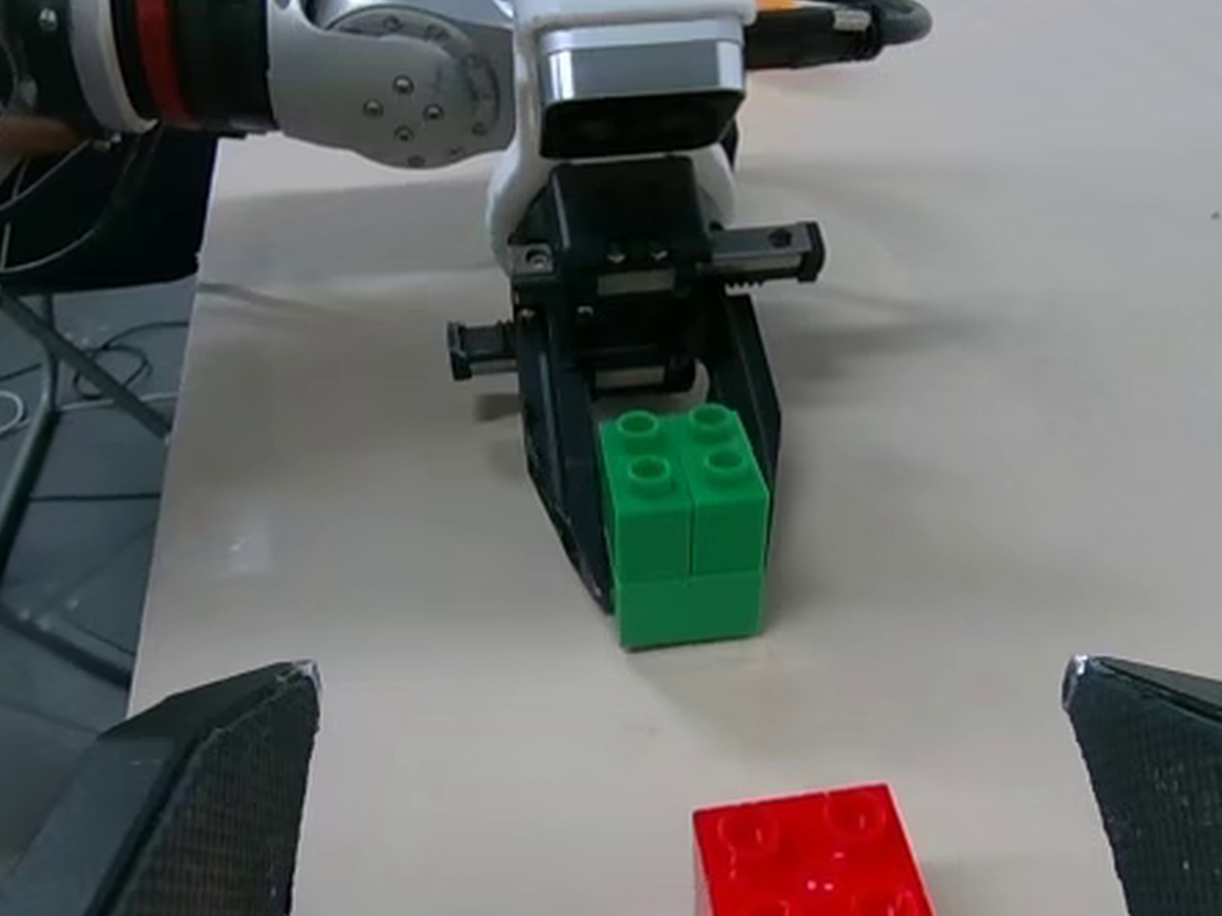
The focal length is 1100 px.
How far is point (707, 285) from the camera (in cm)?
26.3
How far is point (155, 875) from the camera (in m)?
0.065
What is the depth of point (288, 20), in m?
0.268
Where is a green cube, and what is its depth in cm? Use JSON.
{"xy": [649, 511], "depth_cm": 20.5}
